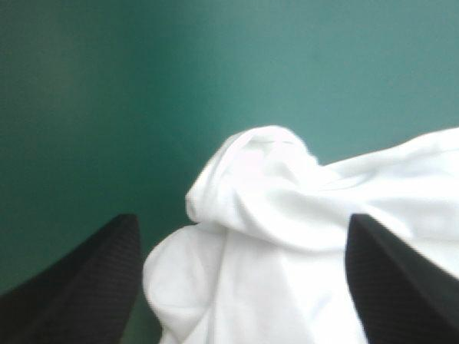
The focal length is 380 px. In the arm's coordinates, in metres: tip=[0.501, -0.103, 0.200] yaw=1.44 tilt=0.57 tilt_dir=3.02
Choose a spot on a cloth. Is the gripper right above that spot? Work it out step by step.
Cloth: pixel (253, 274)
Where the gripper would land: (248, 231)
Gap right in the picture: about 0.002 m
Gap up in the picture: about -0.026 m
Picture right, in the arm's axes = (cos(yaw), sin(yaw)) = (cos(1.44), sin(1.44)) = (0.130, 0.991)
Picture up, in the arm's axes = (-sin(yaw), cos(yaw)) = (-0.991, 0.130)
Move = gap right * picture right + gap up * picture up = 0.002 * (0.130, 0.991) + (-0.026) * (-0.991, 0.130) = (0.026, -0.001) m
Target = tip + move = (0.501, -0.103) + (0.026, -0.001) = (0.527, -0.104) m
Distance to move = sqrt(0.026^2 + (-0.001)^2) = 0.026 m
Lined up (within 0.02 m)? 0.026 >= 0.02, so no
